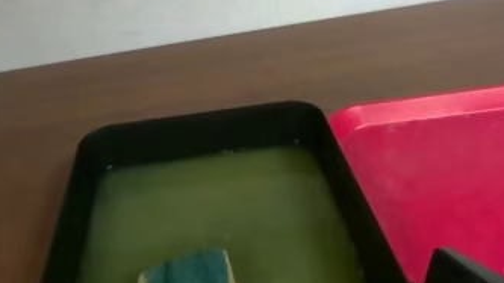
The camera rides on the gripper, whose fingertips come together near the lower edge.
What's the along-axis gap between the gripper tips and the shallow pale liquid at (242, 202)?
216 mm
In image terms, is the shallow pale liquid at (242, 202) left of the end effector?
no
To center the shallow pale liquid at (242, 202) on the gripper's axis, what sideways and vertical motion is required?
40 mm to the right / 147 mm down
